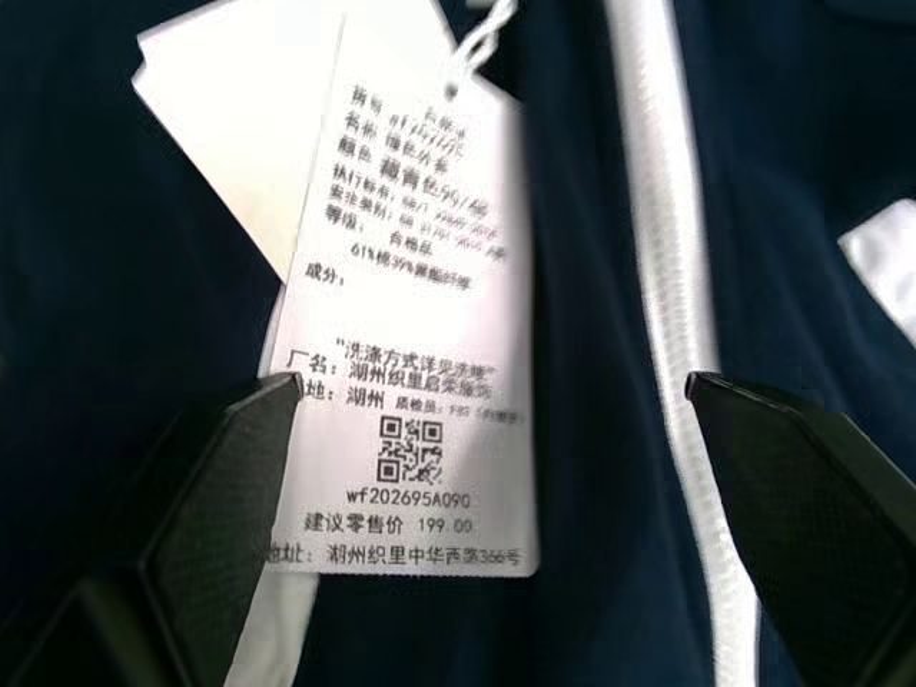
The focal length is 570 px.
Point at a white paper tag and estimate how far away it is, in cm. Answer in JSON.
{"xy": [405, 332], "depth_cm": 11.2}
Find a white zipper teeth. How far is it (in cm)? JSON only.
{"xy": [666, 201], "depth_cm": 12.9}
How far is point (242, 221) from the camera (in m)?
0.102
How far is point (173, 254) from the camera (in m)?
0.097
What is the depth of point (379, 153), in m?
0.116
